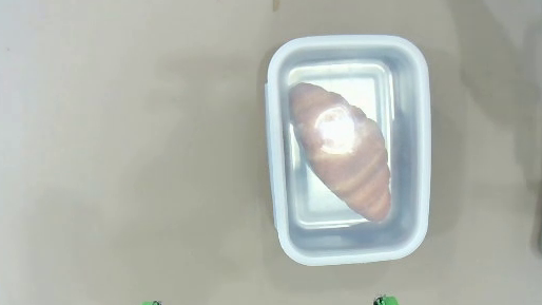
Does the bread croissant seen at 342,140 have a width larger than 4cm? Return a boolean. True
